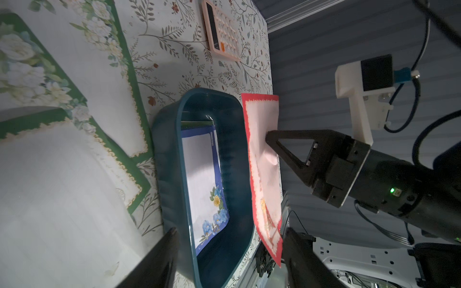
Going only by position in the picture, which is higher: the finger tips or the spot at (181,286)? the finger tips
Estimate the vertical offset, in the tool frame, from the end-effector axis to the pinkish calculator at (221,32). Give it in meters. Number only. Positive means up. 0.129
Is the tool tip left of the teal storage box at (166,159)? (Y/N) N
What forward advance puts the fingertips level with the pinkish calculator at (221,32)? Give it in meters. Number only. 0.330
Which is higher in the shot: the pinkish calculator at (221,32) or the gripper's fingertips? the pinkish calculator at (221,32)
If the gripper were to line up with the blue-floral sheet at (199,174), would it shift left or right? left
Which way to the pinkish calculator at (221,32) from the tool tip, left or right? left
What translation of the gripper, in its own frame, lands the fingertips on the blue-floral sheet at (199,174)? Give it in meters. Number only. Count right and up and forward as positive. [-0.049, -0.068, 0.145]
